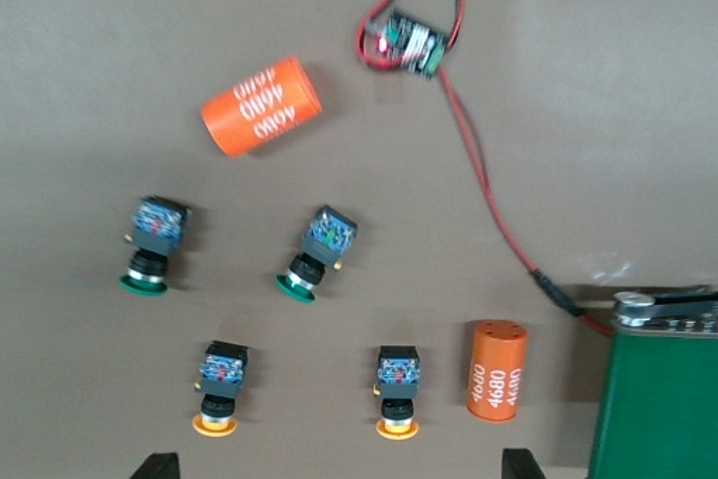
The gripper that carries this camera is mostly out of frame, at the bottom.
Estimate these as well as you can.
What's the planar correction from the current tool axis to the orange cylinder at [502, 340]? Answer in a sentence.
Move the gripper 0.112 meters to the right and 0.033 meters down.
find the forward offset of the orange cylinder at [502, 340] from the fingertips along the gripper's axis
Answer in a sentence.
Moving straight along its axis, the tool tip reaches the level of the orange cylinder at [502, 340] after 0.287 meters.
